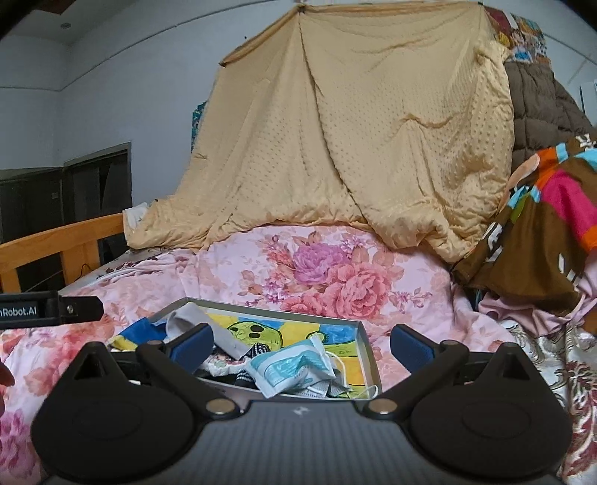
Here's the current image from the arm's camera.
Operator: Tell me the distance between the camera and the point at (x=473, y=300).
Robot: 508 mm
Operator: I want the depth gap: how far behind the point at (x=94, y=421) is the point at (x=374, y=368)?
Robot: 301 mm
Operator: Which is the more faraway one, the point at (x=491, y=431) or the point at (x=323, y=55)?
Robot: the point at (x=323, y=55)
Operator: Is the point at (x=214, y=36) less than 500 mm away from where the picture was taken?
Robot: no
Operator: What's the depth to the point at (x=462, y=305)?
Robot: 489 mm
